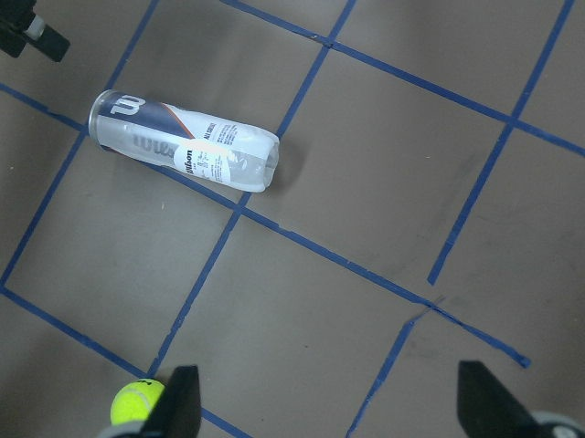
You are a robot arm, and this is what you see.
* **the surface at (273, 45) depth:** 54.6 cm
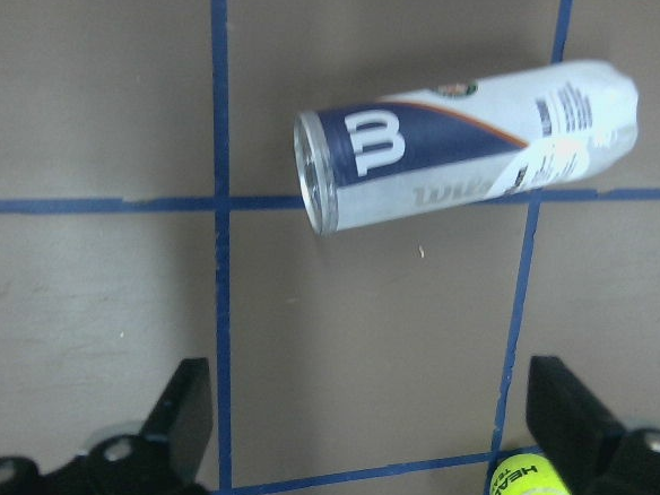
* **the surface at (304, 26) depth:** 33.9 cm
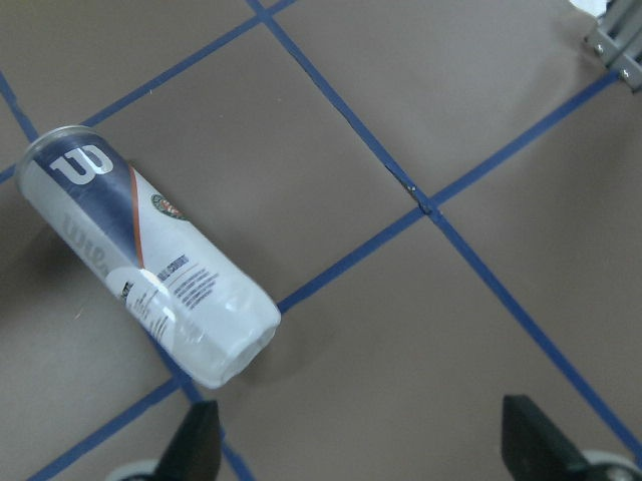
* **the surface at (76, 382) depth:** 35.9 cm
